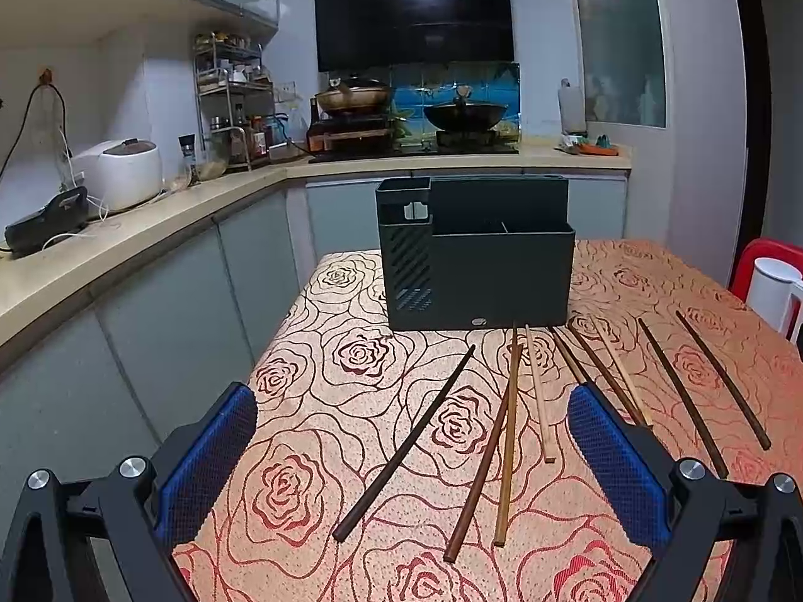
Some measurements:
> Determine the distance from the dark utensil holder seen at (474, 252) to the rice cooker seen at (121, 170). Give it in millimeters.
998
> camera to the dark chopstick seen at (348, 522) distance pls
Give it in millimeters.
213
> will need to grip the dark utensil holder, how wide is it
Give it in millimeters.
206
